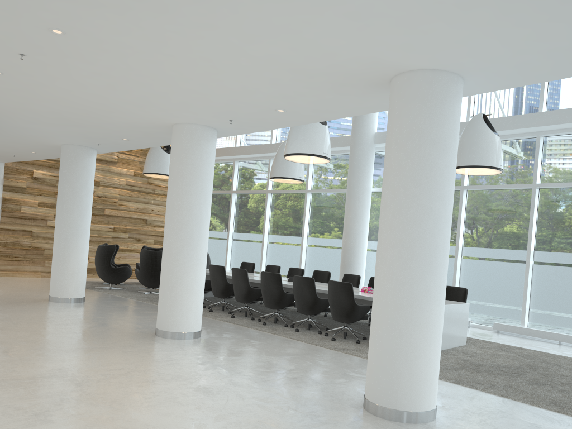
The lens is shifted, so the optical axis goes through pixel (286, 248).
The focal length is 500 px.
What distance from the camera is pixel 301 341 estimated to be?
772 cm

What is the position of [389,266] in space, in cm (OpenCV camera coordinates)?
(92, 16, 445)

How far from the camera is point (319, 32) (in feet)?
12.4

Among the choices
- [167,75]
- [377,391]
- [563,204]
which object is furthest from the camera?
[563,204]

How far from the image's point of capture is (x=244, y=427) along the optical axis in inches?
154

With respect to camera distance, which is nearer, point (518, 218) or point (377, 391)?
point (377, 391)

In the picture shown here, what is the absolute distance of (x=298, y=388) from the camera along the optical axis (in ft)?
16.8

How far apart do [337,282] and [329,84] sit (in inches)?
147

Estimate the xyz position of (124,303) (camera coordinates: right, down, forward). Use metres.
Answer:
(-3.38, 1.14, 10.40)

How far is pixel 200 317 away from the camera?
7.36 m

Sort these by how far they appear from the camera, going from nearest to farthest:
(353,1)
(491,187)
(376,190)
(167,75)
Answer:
(353,1) → (167,75) → (491,187) → (376,190)

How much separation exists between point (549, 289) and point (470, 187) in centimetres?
280

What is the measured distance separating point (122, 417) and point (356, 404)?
2.14m

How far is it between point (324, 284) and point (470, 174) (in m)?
3.55

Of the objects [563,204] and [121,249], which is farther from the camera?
[121,249]

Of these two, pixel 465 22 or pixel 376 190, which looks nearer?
pixel 465 22

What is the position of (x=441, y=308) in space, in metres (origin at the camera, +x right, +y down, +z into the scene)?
(1.40, 0.54, 4.44)

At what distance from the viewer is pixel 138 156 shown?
16187 mm

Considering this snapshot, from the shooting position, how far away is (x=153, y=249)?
15040mm

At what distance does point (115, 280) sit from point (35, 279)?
2.77 m

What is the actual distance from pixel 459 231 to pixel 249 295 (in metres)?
5.29

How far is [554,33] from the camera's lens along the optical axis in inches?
137

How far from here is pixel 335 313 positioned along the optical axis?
8.06 metres
